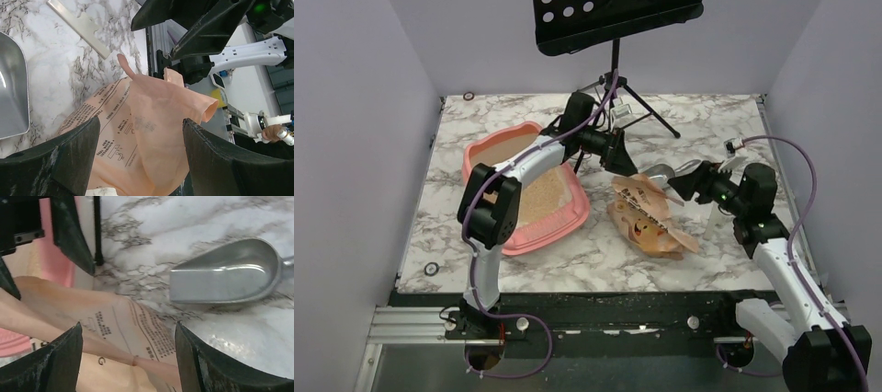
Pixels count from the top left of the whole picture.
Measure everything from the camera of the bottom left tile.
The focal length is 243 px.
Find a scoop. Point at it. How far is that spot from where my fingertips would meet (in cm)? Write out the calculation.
Where the fingertips would meet: at (128, 331), depth ≈ 14.9 cm
Scoop: at (226, 273), depth ≈ 33.0 cm
Ahead = object depth - fingertip depth = 33.0 - 14.9 = 18.1 cm
Right of the fingertips ≈ 12.7 cm
Down from the fingertips ≈ -5.5 cm
Total distance = sqrt(ahead^2 + right^2 + down^2) = sqrt(18.1^2 + 12.7^2 + (-5.5)^2) = 22.8 cm
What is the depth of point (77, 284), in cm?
39.4
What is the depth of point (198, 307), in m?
0.338
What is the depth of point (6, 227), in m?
0.230
